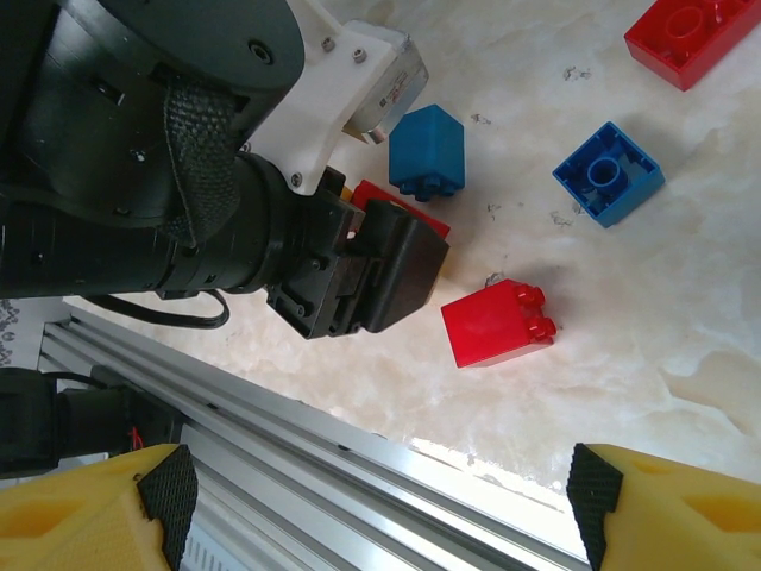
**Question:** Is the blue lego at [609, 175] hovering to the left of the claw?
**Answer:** No.

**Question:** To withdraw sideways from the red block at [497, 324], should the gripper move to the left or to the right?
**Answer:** Left.

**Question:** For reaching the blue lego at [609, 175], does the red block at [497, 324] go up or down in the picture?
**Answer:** Up.

